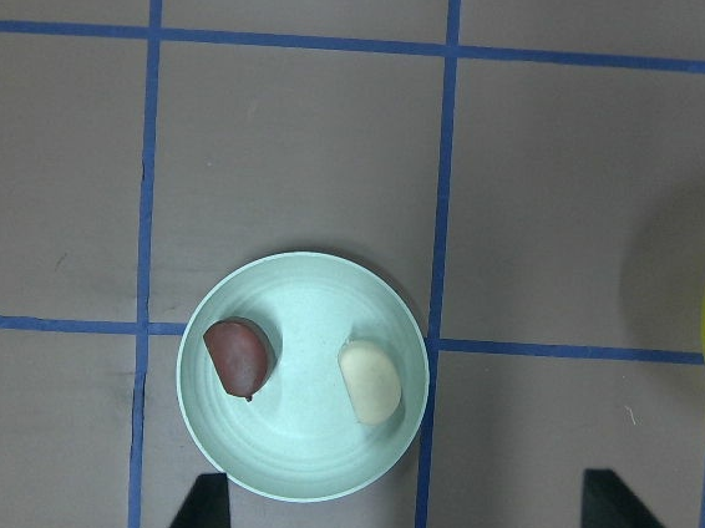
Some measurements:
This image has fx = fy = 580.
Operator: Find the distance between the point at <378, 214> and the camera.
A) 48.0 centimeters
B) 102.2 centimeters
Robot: A
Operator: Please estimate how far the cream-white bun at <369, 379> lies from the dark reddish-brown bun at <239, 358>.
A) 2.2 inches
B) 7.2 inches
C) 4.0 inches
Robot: C
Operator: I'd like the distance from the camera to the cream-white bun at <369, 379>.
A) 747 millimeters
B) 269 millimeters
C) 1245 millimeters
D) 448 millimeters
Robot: D
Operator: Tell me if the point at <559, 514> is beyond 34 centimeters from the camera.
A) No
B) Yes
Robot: B
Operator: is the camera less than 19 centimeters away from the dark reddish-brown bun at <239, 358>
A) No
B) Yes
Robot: A
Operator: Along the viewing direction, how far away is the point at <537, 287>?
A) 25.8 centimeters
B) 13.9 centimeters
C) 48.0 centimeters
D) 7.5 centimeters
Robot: C
